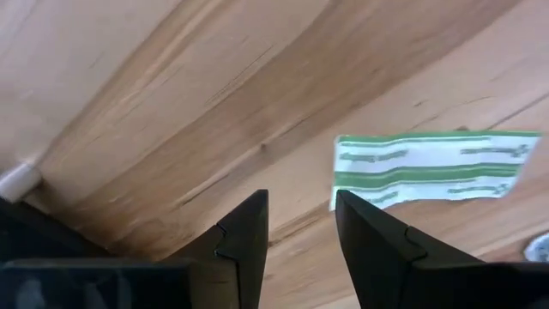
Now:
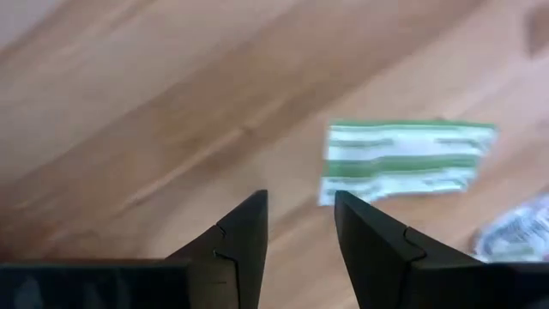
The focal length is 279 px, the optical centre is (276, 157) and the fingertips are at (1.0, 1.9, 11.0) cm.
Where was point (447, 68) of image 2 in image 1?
[466, 79]
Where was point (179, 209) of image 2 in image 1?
[216, 208]
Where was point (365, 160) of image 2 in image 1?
[379, 171]
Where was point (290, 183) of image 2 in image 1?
[304, 191]
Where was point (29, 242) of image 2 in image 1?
[118, 226]
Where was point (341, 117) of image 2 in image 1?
[349, 133]
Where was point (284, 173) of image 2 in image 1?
[298, 183]
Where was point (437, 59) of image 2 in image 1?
[453, 72]
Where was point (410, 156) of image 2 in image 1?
[431, 166]
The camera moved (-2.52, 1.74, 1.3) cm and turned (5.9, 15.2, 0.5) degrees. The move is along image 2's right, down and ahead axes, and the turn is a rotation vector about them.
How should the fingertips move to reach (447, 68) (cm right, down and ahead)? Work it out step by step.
Match in image 1: (466, 79)
Lens distortion: small
With the camera's turn undone = (466, 79) rotated by (-5.9, -15.2, -0.5) degrees = (369, 116)
Shift in x = 369 - 447 = -78 px
Pixels from centre = 369 - 276 = 93 px
Depth = (focal length * move right - pixels from centre * move ahead) / shift = (279 * (-2.52) - 93 * 1.3) / (-78) = (-703.08 - 120.9) / (-78) = -823.98 / (-78) = 10.6 cm
Right of the camera = (x - centre x) * depth / focal length = (447 - 276) * 10.6 / 279 = 6.5 cm
Down from the camera = (y - centre y) * depth / focal length = (68 - 157) * 10.6 / 279 = -3.4 cm
Offset = (right, down, depth) - fingertips = (6.5, -3.4, 10.6) - (1.0, 1.9, 11.0) = (5.5, -5.3, -0.4) cm
If I closed now, would that point be between the fingertips? no
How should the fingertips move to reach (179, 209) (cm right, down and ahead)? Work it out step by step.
Match in image 1: (216, 208)
Lens distortion: small
With the camera's turn undone = (216, 208) rotated by (-5.9, -15.2, -0.5) degrees = (129, 246)
Shift in x = 129 - 179 = -50 px
Pixels from centre = 129 - 276 = -147 px
Depth = (focal length * move right - pixels from centre * move ahead) / shift = (279 * (-2.52) - (-147) * 1.3) / (-50) = (-703.08 - (-191.1)) / (-50) = -511.98 / (-50) = 10.2 cm
Right of the camera = (x - centre x) * depth / focal length = (179 - 276) * 10.2 / 279 = -3.5 cm
Down from the camera = (y - centre y) * depth / focal length = (209 - 157) * 10.2 / 279 = 1.9 cm
Offset = (right, down, depth) - fingertips = (-3.5, 1.9, 10.2) - (1.0, 1.9, 11.0) = (-4.5, 0.0, -0.8) cm
If I closed now, would that point be between the fingertips? maybe
